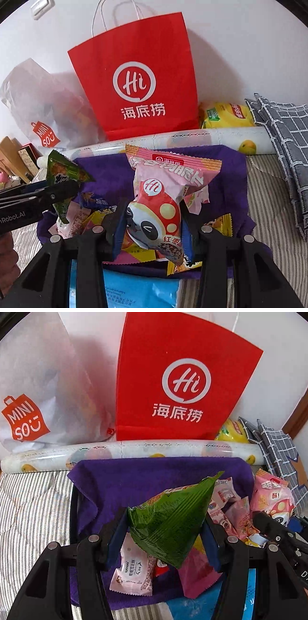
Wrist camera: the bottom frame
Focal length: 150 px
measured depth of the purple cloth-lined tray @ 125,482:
23.8 cm
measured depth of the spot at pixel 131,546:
13.3 cm
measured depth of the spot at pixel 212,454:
27.3 cm
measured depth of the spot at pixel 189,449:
26.2 cm
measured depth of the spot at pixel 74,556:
6.3 cm
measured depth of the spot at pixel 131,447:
23.7 cm
